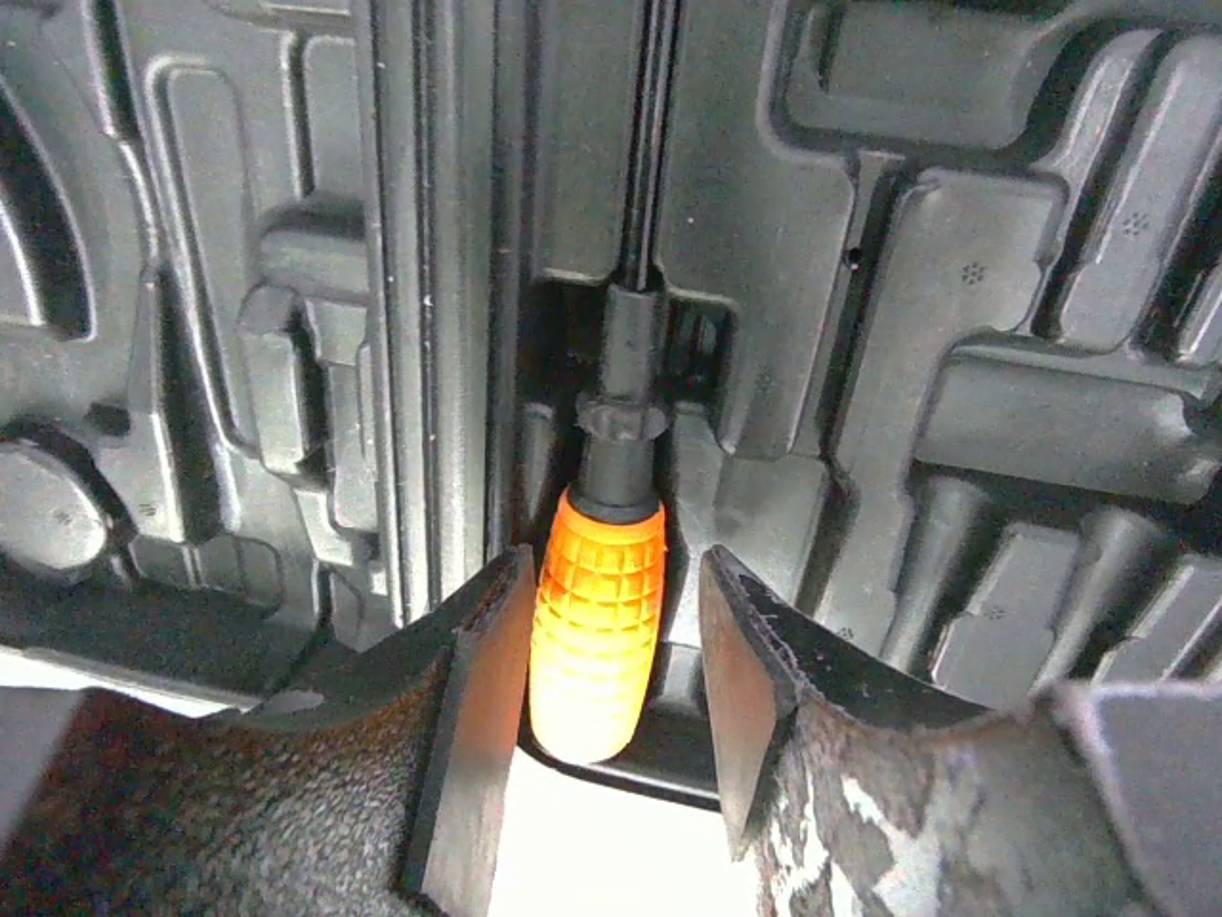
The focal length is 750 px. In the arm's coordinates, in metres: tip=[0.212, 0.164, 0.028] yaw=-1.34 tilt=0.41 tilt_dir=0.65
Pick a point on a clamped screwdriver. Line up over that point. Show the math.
Clamped screwdriver: pixel (604, 562)
Where the gripper would land: (614, 560)
Offset right in the picture ≈ -0.001 m
Offset up in the picture ≈ 0.004 m
Picture right, in the arm's axes = (cos(yaw), sin(yaw)) = (cos(-1.34), sin(-1.34)) = (0.229, -0.973)
Picture up, in the arm's axes = (-sin(yaw), cos(yaw)) = (0.973, 0.229)
Move = offset right × picture right + offset up × picture up = -0.001 × (0.229, -0.973) + 0.004 × (0.973, 0.229) = (0.004, 0.002) m
Target = tip + move = (0.212, 0.164) + (0.004, 0.002) = (0.216, 0.166) m
Length of the move = √(0.004² + 0.002²) = 0.004 m
Lined up to begin with (within 0.02 m)? 0.004 < 0.02, so yes
